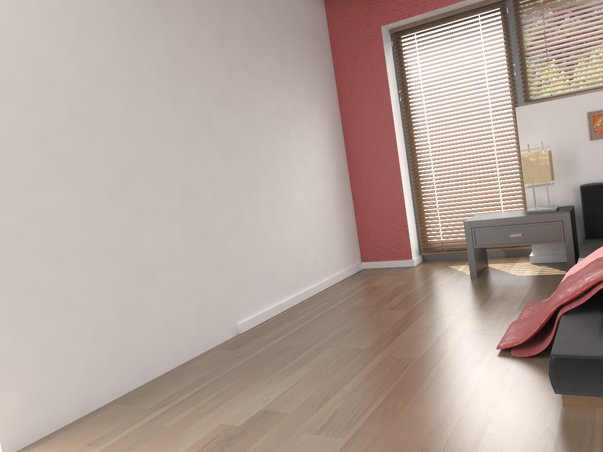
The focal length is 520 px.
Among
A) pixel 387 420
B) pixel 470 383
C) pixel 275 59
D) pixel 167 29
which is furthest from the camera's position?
pixel 275 59

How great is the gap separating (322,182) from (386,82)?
105 centimetres

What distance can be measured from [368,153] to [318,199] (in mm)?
742

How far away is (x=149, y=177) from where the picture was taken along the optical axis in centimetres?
278

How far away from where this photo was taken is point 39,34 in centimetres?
231

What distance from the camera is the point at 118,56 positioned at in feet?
8.78

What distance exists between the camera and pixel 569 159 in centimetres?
381

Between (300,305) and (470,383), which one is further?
(300,305)

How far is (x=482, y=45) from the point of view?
431 centimetres

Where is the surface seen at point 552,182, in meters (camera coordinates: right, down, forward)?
(1.87, -0.32, 3.89)

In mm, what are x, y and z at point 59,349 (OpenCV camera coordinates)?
(-1048, 538, 2265)

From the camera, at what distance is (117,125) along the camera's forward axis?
263 centimetres

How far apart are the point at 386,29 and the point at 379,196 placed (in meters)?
1.47

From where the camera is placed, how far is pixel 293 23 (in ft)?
13.8

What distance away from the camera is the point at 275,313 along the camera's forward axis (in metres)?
3.62

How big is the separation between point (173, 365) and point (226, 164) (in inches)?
50.3

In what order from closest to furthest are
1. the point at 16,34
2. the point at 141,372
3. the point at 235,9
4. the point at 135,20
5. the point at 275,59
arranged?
the point at 16,34, the point at 141,372, the point at 135,20, the point at 235,9, the point at 275,59

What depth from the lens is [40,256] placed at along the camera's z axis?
7.31ft

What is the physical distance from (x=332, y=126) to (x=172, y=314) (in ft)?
8.06

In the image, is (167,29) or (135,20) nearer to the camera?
(135,20)

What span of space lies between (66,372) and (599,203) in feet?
11.3

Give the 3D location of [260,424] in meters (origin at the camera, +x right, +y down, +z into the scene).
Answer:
(-0.16, 0.75, 1.98)

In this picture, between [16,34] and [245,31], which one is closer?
[16,34]
